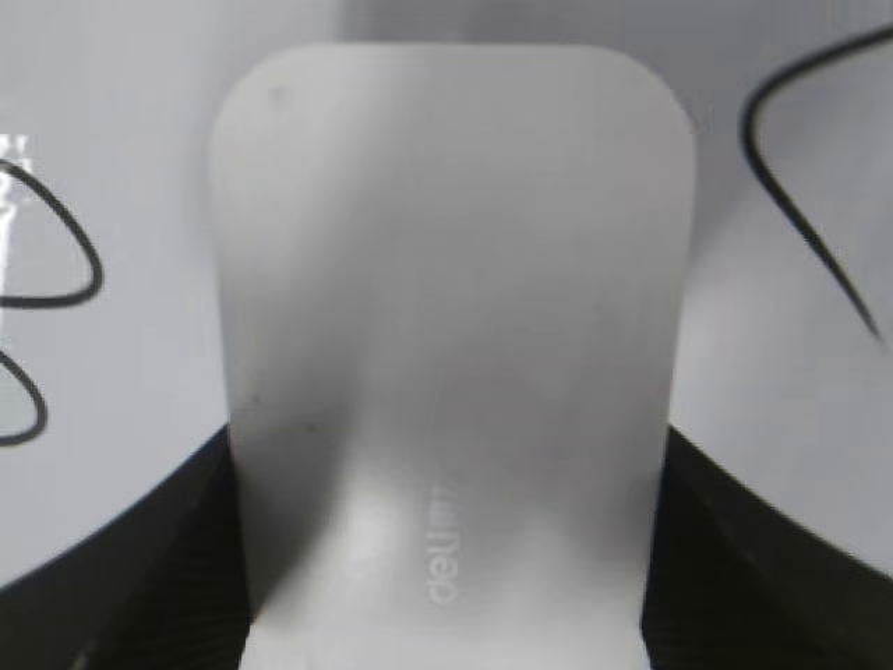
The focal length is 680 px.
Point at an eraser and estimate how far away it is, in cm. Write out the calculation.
Pixel: (447, 279)
Opposite edges: (225, 356), (673, 356)
Size in the image = 673 - 225 = 448 px
True size ≈ 6.1 cm
Depth = focal length × true size / size in the image = 680 × 6.1 / 448 = 9.3 cm
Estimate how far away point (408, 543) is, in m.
0.100
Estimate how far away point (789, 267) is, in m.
0.150
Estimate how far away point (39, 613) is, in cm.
6.5
